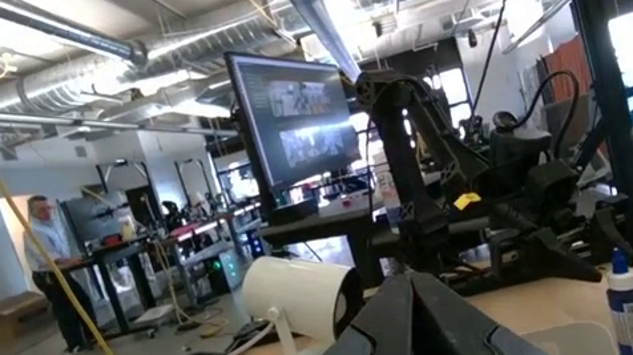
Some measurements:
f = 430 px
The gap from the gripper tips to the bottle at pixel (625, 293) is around 41.9 cm.
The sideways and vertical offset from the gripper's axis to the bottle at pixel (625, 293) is 25.4 cm right and 17.3 cm down.
